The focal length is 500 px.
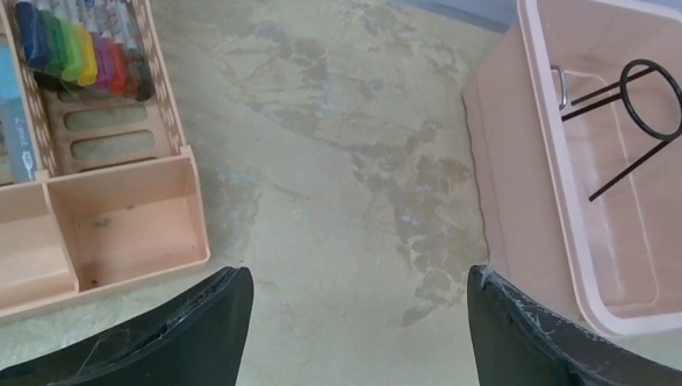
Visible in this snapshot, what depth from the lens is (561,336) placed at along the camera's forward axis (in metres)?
0.087

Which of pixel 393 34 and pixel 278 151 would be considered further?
pixel 393 34

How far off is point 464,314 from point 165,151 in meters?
0.294

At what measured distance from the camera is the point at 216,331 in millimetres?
117

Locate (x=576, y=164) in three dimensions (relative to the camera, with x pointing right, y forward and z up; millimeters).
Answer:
(268, 544, 32)

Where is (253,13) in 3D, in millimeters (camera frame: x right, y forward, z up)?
(-81, 476, 168)

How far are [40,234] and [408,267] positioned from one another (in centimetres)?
28.2

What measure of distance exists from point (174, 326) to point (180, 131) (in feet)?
0.826

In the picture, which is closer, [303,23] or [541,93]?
[541,93]

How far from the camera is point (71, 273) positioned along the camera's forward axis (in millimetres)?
323

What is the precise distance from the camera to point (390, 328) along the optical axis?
0.427 meters

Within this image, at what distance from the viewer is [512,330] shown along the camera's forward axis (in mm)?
97

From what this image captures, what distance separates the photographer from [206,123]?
430 millimetres

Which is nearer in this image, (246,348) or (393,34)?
(246,348)

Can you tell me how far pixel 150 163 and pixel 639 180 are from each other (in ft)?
1.553

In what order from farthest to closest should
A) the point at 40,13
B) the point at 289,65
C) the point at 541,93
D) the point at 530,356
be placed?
the point at 289,65
the point at 541,93
the point at 40,13
the point at 530,356

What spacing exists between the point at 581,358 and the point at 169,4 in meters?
0.462

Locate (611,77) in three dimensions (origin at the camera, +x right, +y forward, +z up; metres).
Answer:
(0.299, 0.525, 0.128)

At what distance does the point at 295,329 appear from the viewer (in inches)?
15.85

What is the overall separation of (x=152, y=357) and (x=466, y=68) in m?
0.511

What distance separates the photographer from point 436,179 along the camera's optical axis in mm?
484

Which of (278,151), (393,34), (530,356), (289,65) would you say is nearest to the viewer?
(530,356)

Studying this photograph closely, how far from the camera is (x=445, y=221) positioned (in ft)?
1.556
